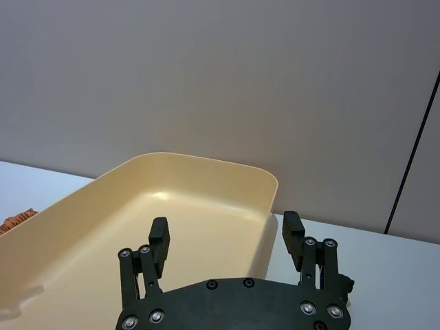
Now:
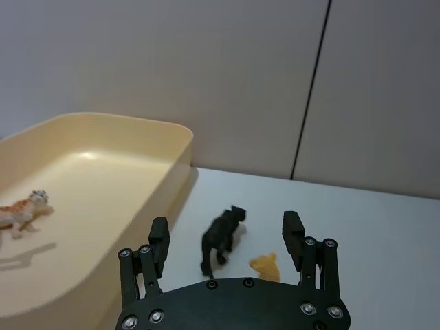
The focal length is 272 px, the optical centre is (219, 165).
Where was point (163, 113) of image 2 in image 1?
[243, 155]
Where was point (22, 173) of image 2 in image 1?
[101, 216]
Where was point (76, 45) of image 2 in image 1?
[160, 86]
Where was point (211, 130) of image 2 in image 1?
[295, 175]
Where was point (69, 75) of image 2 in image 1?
[149, 115]
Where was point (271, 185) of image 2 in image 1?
[366, 241]
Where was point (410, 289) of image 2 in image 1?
out of view
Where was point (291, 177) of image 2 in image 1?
[385, 231]
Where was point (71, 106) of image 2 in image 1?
[148, 145]
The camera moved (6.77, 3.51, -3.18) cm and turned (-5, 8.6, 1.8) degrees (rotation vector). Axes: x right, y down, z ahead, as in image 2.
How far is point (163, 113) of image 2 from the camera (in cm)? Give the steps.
In image 1: (243, 155)
Lens distortion: small
With the camera's turn undone = (243, 155) rotated by (5, -8.6, -1.8) degrees = (201, 131)
Disparity in x = 201 - 163 = 38 px
Pixels from centre = 201 - 219 = -18 px
Depth = (focal length * move right - pixels from centre * move ahead) / disparity = (272 * 6.77 - (-18) * (-3.18)) / 38 = (1841.44 - 57.24) / 38 = 1784.2 / 38 = 47.0 cm
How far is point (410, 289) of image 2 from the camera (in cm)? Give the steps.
In image 1: out of view, so can't triangulate
Estimated depth: about 29.7 cm
